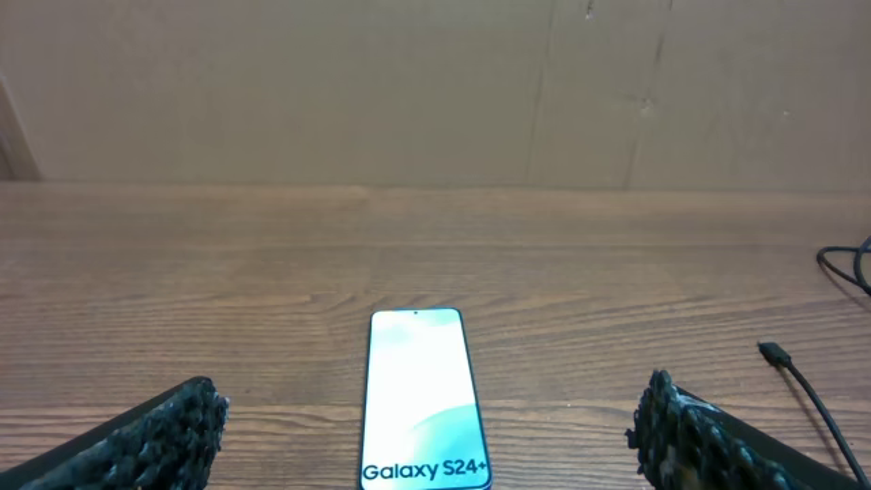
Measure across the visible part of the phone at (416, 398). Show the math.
Real size ~ 7.2 cm
Opposite edges: (366, 398), (475, 398)
Apparent size = 475 - 366 = 109 px
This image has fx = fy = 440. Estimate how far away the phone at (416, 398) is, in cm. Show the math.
Distance from the camera = focal length * real size / apparent size = 440 * 7.2 / 109 = 29.1 cm
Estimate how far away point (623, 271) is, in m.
0.45
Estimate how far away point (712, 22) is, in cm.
53.7
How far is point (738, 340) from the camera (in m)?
0.36
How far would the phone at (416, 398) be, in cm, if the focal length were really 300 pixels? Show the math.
Distance from the camera = focal length * real size / apparent size = 300 * 7.2 / 109 = 19.8 cm
